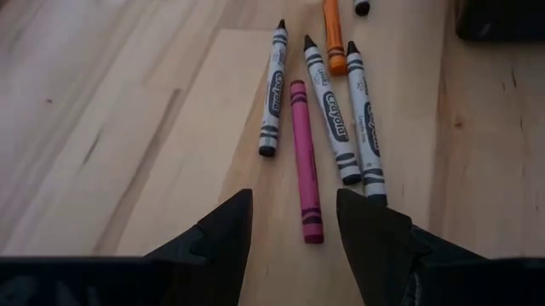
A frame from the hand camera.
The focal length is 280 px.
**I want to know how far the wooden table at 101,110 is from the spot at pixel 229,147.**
95 millimeters

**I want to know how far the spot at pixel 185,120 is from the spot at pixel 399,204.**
121 millimeters

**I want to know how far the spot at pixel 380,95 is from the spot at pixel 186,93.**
111 millimeters

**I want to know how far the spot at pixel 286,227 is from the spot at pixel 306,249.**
13 millimeters

